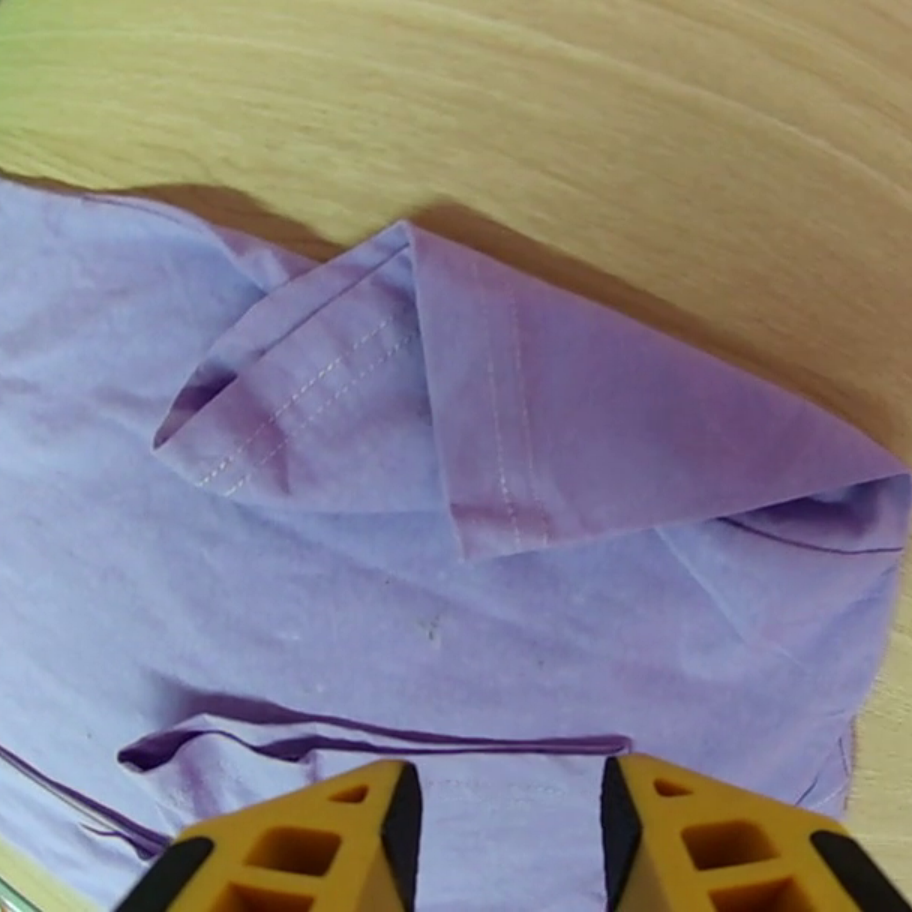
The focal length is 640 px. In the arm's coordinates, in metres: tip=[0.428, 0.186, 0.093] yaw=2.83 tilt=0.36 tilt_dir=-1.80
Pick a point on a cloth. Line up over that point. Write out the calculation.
Cloth: pixel (249, 521)
Spot straight below the gripper: (521, 616)
Offset right in the image ≈ -0.078 m
Offset up in the image ≈ 0.026 m
Image right, in the arm's axes = (cos(yaw), sin(yaw)) = (cos(2.83), sin(2.83)) = (-0.952, 0.307)
Image up, in the arm's axes = (-sin(yaw), cos(yaw)) = (-0.307, -0.952)
Move = offset right × image right + offset up × image up = -0.078 × (-0.952, 0.307) + 0.026 × (-0.307, -0.952) = (0.066, -0.049) m
Goal = tip + move = (0.428, 0.186) + (0.066, -0.049) = (0.494, 0.137) m
Distance to move = √(0.066² + (-0.049)²) = 0.082 m
Lined up before moving (within 0.02 m)? 0.082 ≥ 0.02, so no
